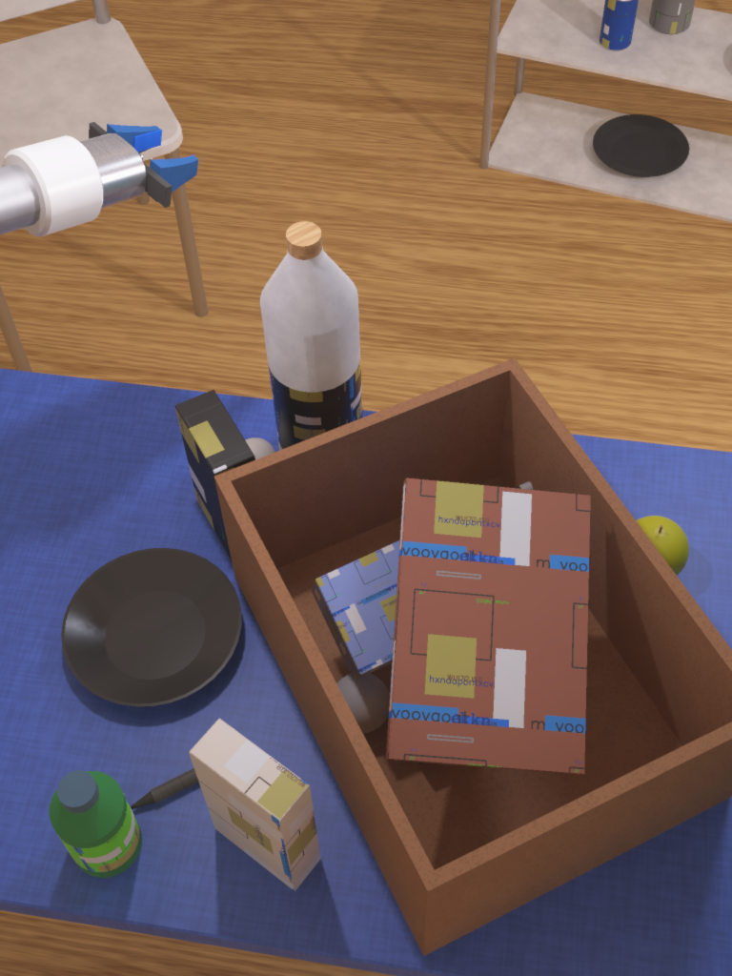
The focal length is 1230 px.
(1) For this photo, is the bottle seen at (311, 340) or the box seen at (257, 803) closer to the camera?
Solution: The box.
(2) Report the depth value at the book seen at (491, 628).
Solution: 99.8cm.
(3) From the camera's viewpoint, is the ball seen at (366, 701) closer in than point (116, 29)? (yes/no)
Solution: Yes.
(4) How far is the box seen at (257, 803) located from point (465, 933)?
Solution: 23.1cm.
(5) Which one is more distant from the lens: point (703, 798) or point (258, 456)?
Solution: Point (258, 456).
(6) Please report the distance between the lens and point (465, 933).
Solution: 100.8cm.
(7) Let me know the depth of point (628, 180).
Solution: 277.6cm.
